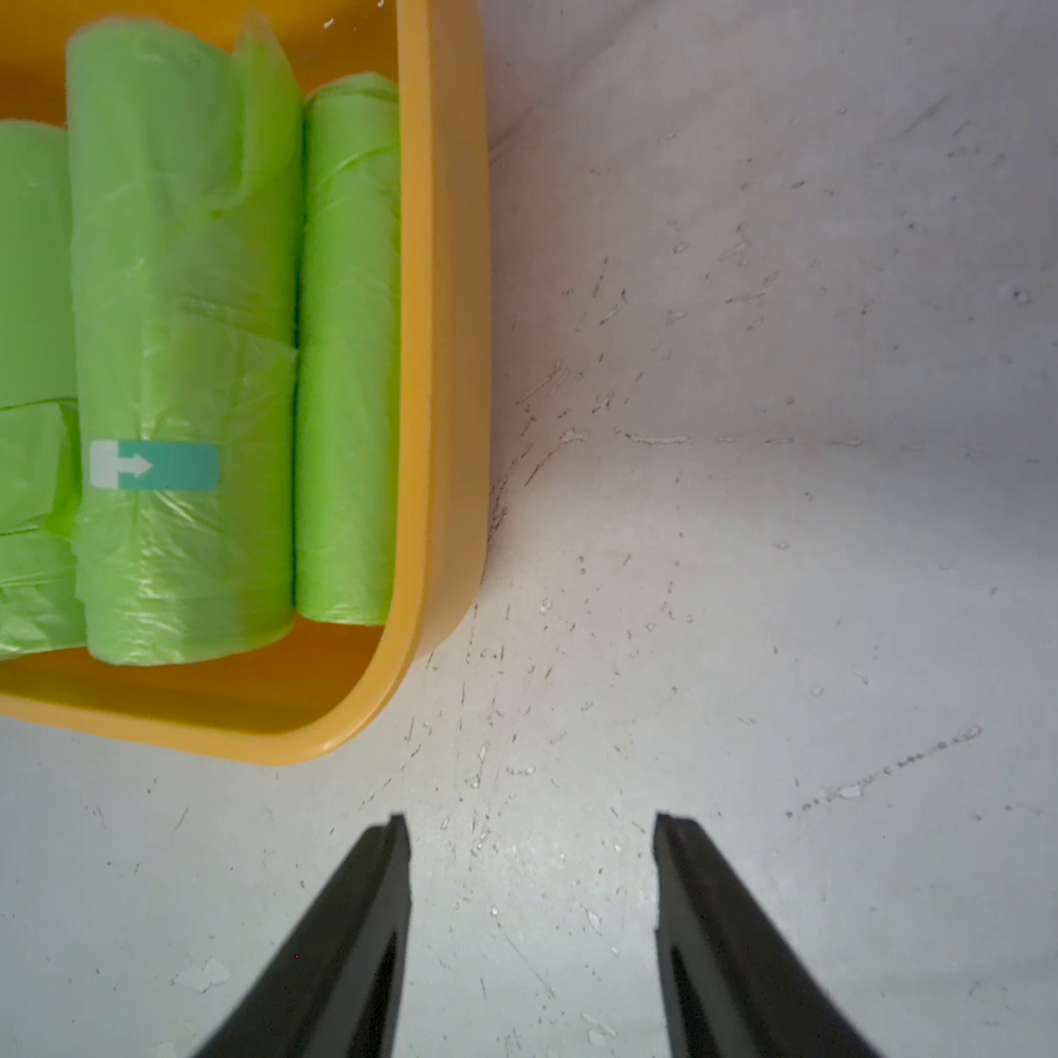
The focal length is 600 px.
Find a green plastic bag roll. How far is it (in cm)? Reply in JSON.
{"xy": [183, 275], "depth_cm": 13.2}
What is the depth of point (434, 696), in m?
0.216
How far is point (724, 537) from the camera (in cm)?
17.8
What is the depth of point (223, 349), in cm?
13.7
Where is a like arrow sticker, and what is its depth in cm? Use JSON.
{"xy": [153, 465], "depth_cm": 13.2}
